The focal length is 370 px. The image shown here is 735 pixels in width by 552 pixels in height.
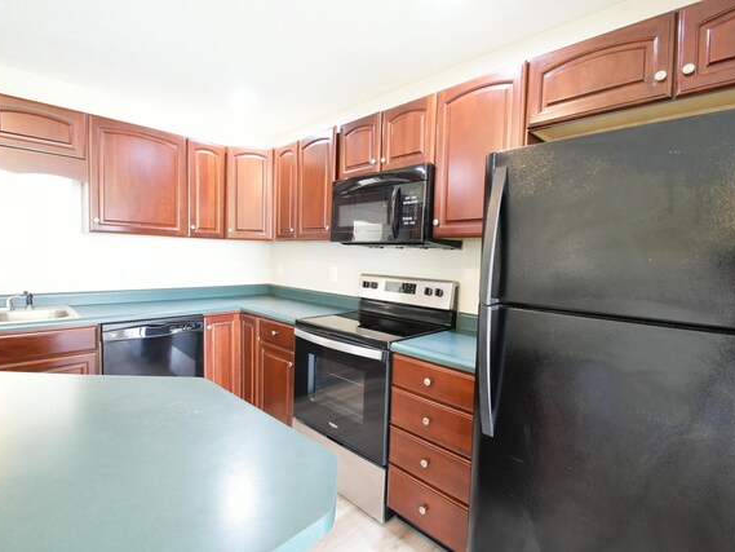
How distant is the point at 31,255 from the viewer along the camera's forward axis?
2371 millimetres

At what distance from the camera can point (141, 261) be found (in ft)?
9.20

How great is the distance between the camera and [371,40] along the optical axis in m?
1.90

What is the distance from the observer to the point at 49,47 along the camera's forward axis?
77.5 inches

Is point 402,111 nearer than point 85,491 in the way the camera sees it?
No

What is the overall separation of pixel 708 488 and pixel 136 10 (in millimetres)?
2644

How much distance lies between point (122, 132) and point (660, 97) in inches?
113

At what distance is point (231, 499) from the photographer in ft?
1.89

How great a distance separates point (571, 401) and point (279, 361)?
6.07ft

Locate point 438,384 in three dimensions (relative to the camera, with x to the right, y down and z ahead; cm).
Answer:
(31, 47, 161)

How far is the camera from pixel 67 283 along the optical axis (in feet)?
8.20

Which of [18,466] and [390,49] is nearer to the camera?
[18,466]

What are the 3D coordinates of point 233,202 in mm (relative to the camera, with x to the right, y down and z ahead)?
(-1069, -584, 2914)

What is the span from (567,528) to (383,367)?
914mm

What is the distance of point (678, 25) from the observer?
1261mm

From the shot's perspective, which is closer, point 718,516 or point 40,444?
point 40,444

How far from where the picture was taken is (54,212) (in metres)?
2.44

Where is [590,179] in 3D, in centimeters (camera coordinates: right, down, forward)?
(62, -27, 105)

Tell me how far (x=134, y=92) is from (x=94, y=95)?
276 mm

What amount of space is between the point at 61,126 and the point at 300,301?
196 centimetres

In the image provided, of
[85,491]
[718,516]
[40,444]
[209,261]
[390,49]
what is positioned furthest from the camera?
[209,261]

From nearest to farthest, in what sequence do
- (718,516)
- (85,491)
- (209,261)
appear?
(85,491), (718,516), (209,261)

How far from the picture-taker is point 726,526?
881 millimetres
